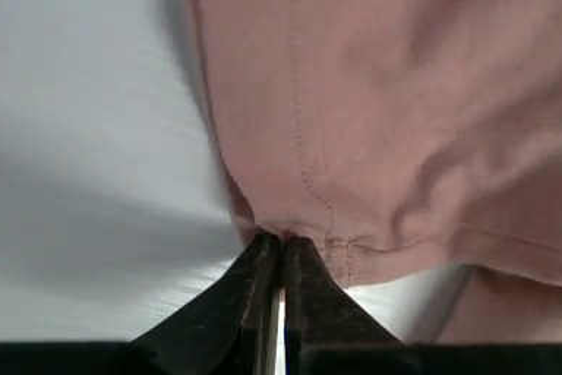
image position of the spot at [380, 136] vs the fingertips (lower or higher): higher
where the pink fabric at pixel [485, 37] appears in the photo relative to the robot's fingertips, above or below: above
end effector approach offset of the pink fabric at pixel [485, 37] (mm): 44
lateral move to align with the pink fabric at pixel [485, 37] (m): right 0.054
